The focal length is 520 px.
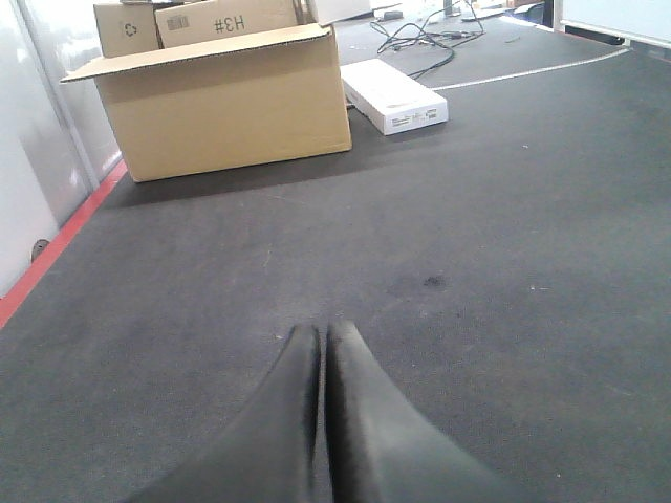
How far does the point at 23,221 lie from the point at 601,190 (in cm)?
89.2

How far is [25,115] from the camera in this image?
940 mm

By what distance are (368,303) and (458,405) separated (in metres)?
0.169

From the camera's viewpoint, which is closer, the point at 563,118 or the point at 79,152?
the point at 563,118

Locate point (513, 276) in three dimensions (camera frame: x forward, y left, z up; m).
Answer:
(0.578, -0.212, -0.053)

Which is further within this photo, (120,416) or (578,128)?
(578,128)

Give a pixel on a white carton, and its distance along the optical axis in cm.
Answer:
[397,96], 114.8 cm

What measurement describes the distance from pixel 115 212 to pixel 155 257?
237mm

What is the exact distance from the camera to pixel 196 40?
37.77 inches

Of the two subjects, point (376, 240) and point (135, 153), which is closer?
point (376, 240)

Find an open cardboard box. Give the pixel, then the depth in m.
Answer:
(225,100), 0.974 m

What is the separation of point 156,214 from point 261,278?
1.102ft

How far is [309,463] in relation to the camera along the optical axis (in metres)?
0.071

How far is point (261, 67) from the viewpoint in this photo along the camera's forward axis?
37.27 inches

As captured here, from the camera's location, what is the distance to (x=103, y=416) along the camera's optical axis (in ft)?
1.626

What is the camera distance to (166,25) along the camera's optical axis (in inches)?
37.51

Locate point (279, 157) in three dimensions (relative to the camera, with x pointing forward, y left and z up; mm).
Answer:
(1033, 85, 142)

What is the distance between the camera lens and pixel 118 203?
0.990 metres

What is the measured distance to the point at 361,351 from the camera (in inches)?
4.14
